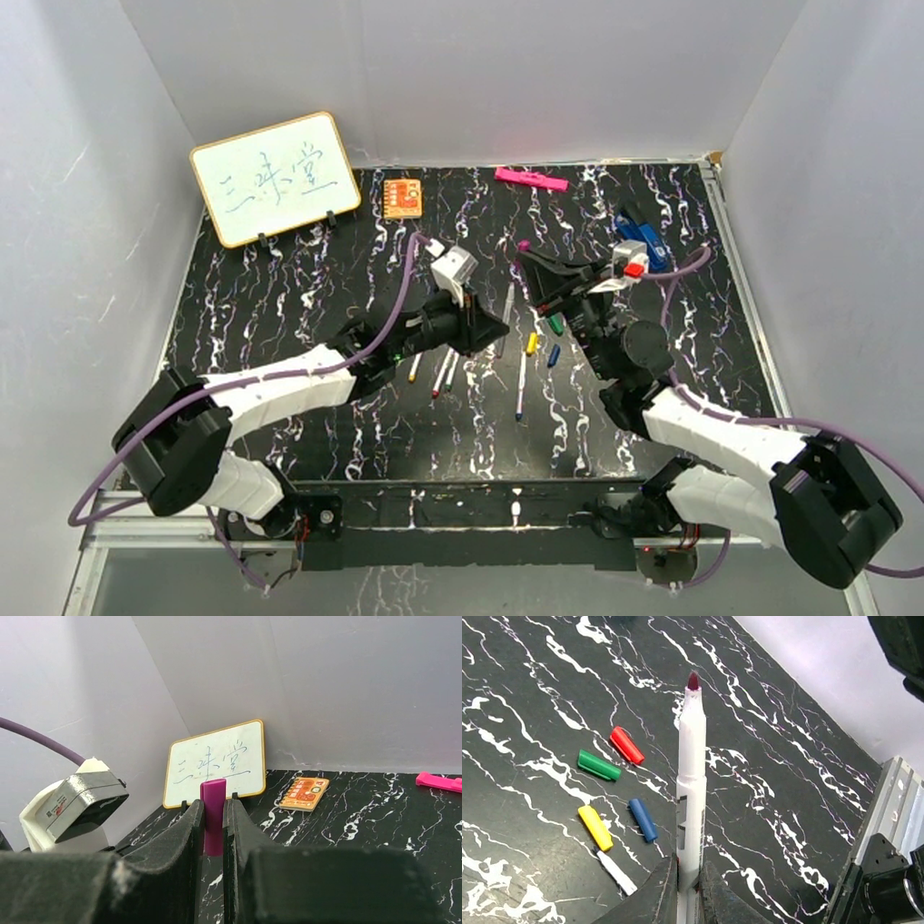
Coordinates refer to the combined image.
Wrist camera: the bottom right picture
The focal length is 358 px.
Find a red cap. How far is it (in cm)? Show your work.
Location: (625, 745)
Edges: (612, 729), (638, 764)
Apparent size = sqrt((638 - 612)**2 + (764 - 729)**2) = 44 px
Actual size ~ 4.2 cm
Distance from the camera = focal length * actual size / apparent size = 358 * 4.2 / 44 = 34.2 cm
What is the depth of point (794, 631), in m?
0.556
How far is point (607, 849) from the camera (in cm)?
30.6
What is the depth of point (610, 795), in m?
0.333
